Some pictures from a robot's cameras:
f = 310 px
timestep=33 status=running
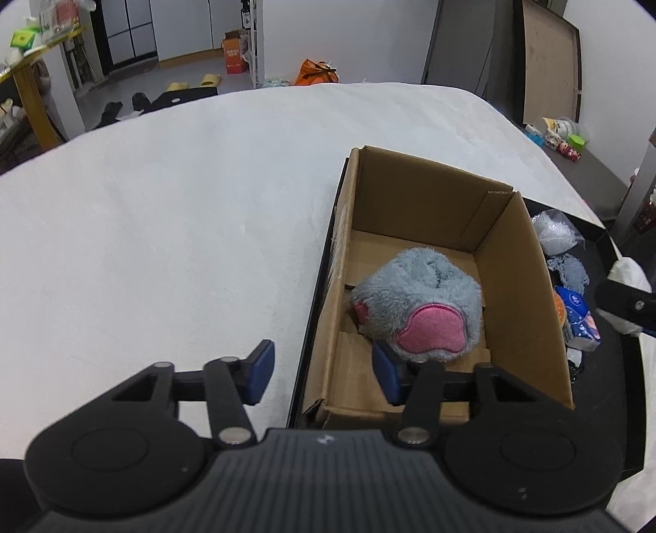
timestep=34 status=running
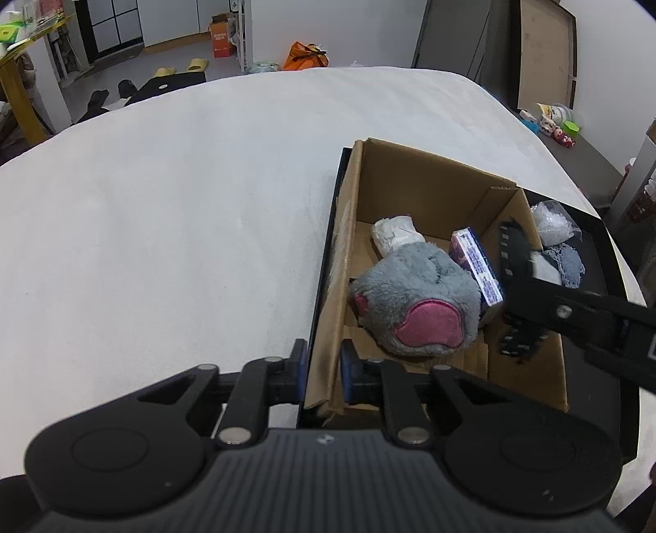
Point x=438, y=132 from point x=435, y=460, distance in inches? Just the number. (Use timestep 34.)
18
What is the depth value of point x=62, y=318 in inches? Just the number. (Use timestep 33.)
9
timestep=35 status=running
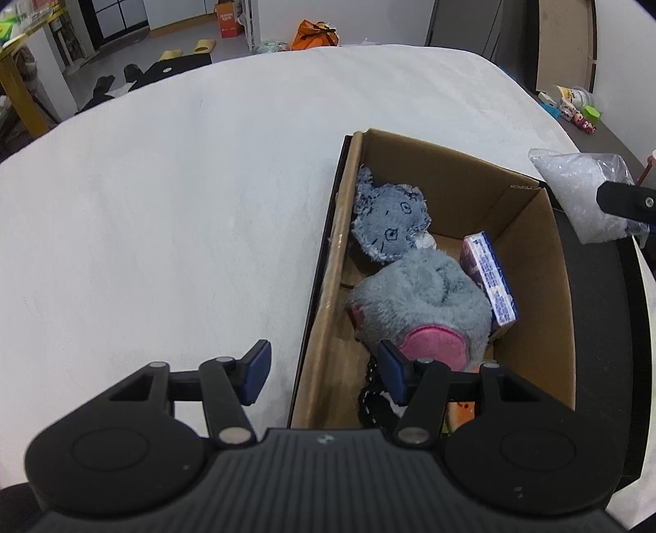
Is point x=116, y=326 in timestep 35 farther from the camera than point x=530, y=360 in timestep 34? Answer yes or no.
Yes.
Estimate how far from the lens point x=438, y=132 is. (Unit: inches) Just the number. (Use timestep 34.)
16
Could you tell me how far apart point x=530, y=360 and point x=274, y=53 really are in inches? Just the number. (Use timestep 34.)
58
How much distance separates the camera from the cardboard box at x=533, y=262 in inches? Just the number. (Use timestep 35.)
7
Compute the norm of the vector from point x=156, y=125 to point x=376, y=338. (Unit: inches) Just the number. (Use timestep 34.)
17
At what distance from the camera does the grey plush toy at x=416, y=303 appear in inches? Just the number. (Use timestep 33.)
7
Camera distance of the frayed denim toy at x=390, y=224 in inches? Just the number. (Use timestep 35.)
8
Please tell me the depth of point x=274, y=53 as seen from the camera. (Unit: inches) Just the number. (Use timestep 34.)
44
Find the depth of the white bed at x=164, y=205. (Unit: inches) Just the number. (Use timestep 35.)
11
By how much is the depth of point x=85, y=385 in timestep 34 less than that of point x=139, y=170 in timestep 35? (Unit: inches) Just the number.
4
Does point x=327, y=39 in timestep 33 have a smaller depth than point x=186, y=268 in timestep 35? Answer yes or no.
No.
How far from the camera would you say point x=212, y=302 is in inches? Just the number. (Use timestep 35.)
9
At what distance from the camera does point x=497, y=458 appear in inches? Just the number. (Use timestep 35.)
2
